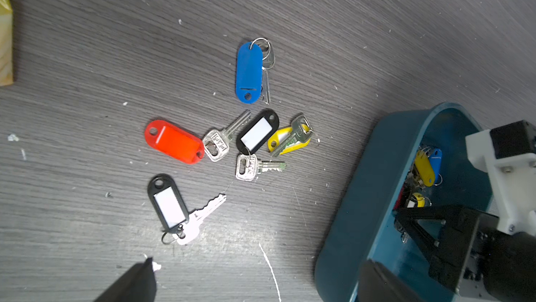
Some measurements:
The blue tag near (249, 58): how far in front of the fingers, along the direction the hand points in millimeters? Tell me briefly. Estimated 154 mm.
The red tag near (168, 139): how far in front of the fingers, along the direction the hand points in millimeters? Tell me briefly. Estimated 111 mm.
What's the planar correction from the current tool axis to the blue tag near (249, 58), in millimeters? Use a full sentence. It's 1 mm left and 54 mm up in the gripper's frame.
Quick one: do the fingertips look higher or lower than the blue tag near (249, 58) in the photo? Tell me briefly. The fingertips are lower in the photo.
